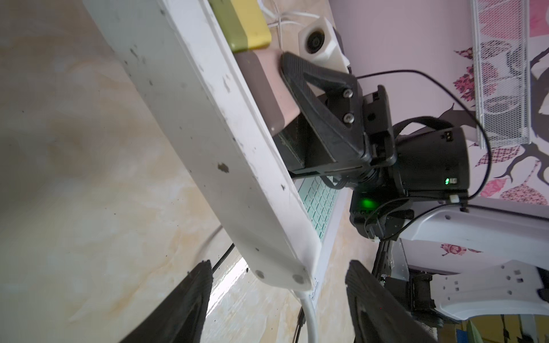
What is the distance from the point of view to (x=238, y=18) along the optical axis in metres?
0.09

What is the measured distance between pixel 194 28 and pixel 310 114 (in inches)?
3.30

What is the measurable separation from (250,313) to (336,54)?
0.903 ft

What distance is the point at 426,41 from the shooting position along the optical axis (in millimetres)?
520

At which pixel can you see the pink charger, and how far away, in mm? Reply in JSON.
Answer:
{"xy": [268, 92], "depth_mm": 111}

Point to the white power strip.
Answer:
[213, 142]

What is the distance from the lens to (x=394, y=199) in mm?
226

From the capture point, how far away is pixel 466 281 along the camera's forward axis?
1.285 feet

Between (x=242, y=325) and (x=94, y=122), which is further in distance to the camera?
(x=242, y=325)

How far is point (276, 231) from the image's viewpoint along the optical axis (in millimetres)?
93

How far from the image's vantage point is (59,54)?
5.19 inches

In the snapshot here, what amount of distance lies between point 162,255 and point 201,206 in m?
0.05

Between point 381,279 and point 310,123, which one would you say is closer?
point 310,123

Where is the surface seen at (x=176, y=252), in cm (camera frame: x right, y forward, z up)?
(-8.8, 16.9, -7.2)

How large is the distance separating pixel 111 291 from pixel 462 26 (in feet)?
2.58

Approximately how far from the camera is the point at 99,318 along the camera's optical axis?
0.424ft

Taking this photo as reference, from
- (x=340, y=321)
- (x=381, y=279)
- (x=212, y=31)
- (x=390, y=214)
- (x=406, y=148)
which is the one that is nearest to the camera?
(x=212, y=31)

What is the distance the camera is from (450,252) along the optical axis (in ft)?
2.26

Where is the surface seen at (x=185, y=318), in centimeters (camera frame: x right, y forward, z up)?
(-3.5, 7.3, -5.5)
